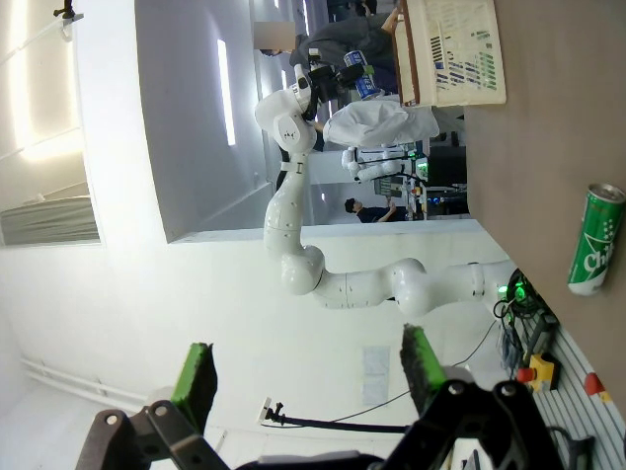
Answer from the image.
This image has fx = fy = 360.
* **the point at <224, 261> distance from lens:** 220cm
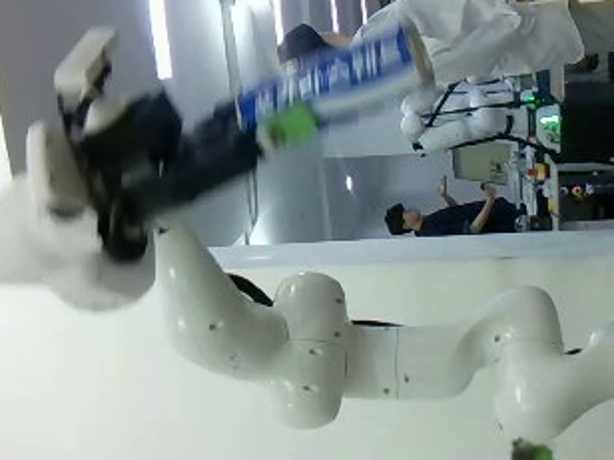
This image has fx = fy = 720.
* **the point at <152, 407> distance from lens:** 231cm
